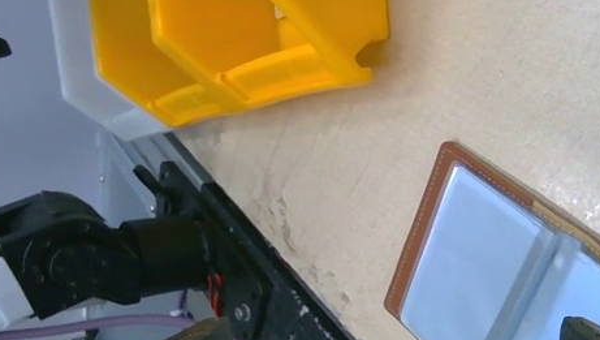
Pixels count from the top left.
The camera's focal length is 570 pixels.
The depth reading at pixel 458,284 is 25.7 centimeters.
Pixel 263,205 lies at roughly 43.0 centimeters from the camera.
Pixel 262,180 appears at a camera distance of 42.7 centimeters.
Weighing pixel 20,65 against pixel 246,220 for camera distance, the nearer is pixel 246,220.
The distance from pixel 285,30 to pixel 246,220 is 16.2 centimeters.
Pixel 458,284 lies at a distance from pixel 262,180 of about 20.3 centimeters.
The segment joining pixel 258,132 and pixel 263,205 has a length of 5.3 centimeters.
